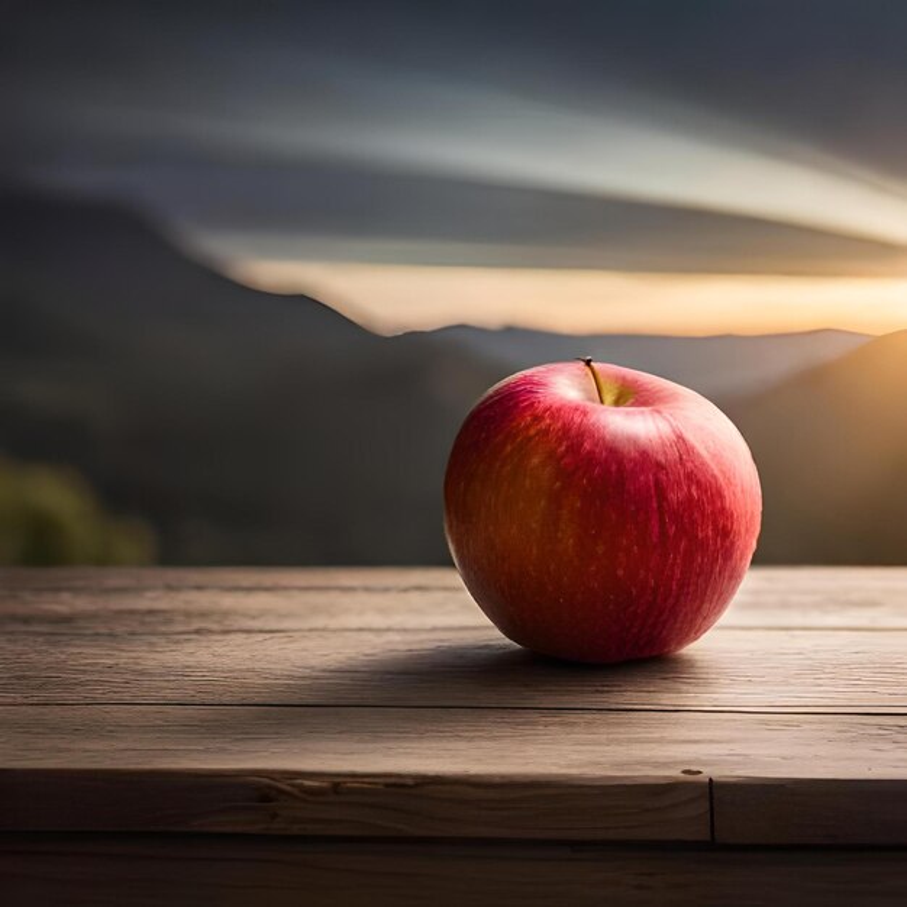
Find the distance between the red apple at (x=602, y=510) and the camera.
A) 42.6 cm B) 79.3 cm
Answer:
A
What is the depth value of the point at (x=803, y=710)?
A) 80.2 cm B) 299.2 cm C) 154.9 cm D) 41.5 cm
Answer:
D
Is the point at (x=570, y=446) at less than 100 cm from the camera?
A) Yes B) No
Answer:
A
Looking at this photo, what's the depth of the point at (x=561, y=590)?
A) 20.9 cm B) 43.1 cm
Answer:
B
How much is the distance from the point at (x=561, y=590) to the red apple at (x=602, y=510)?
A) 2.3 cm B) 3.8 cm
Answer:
A
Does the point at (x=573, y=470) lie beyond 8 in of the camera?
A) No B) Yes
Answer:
B
